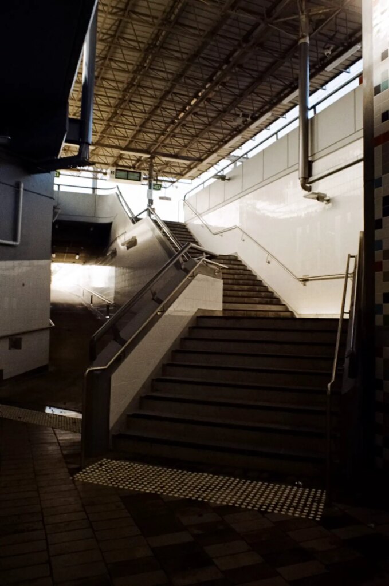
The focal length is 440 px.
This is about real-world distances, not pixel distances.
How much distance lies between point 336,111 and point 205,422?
6.71m

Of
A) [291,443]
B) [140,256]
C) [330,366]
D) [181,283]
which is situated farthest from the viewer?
[140,256]

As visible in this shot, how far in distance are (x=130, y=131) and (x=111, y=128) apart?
2.99 ft

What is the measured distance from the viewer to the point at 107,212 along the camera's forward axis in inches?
611

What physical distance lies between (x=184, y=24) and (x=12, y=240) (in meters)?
7.95

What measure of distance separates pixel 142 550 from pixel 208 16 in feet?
41.1

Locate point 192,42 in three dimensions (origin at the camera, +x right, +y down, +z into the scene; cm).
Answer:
(-7, -724, 1256)

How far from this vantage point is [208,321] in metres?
6.38

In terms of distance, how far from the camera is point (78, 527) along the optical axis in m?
2.81

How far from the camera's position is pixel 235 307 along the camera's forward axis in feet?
27.5

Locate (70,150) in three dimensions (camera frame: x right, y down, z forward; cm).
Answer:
(-643, -743, 2267)

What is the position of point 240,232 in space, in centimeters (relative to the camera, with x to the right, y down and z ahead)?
(126, -166, 1187)

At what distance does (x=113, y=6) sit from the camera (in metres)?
11.1

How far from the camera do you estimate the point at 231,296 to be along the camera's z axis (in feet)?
28.8

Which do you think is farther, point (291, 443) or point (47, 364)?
point (47, 364)

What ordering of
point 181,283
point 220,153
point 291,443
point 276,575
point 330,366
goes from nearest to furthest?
point 276,575, point 291,443, point 330,366, point 181,283, point 220,153

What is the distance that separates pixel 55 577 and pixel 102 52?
14212 mm

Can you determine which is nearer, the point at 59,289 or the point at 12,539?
the point at 12,539

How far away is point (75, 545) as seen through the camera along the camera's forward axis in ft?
8.50

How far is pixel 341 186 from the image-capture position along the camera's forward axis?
316 inches

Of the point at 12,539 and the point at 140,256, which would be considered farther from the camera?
the point at 140,256

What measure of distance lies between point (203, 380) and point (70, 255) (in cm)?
1934

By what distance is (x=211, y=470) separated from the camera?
3.85 meters
